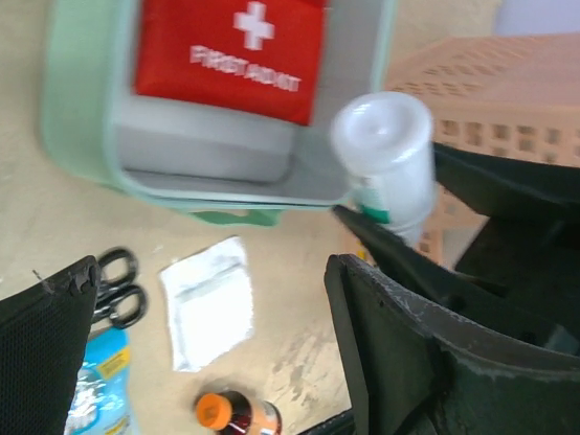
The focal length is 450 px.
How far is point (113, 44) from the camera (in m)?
0.218
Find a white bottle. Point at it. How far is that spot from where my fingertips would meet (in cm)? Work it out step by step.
Where the fingertips would meet: pixel (221, 264), depth ≈ 14.8 cm
White bottle: pixel (381, 127), depth ≈ 20.9 cm
Forward = object depth - fingertip depth = 20.9 - 14.8 = 6.1 cm
Right of the fingertips ≈ 7.1 cm
Down from the fingertips ≈ -5.3 cm
Straight-line distance = √(forward² + right² + down²) = √(6.1² + 7.1² + (-5.3)²) = 10.8 cm
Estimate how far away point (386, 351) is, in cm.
10.5
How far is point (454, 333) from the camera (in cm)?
8.5
